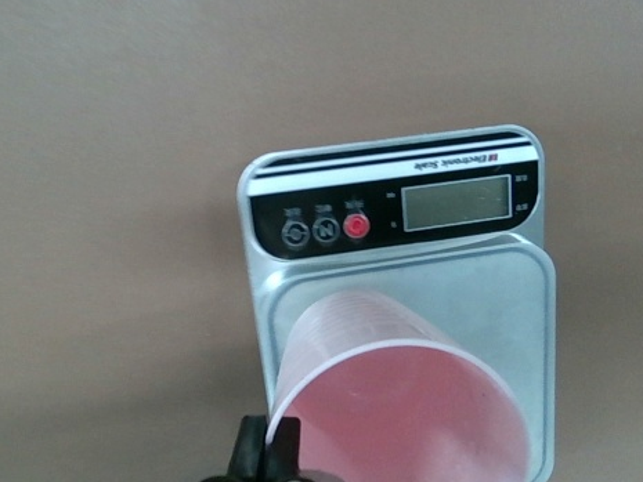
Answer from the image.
Operator: Please tell me the depth of the point at 93,415 as seen from the camera. Measure in centimetres.
Robot: 28.1
Operator: Need depth of the small kitchen scale at 505,283 from the camera. Measure in centimetres.
Robot: 26.1
Operator: If you measured straight from the pink cup at 409,428 to the point at 415,441 with a ruler, what would you get? Measure in centimetres.
Robot: 0.9
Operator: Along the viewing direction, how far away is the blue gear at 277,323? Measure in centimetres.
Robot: blue gear not visible
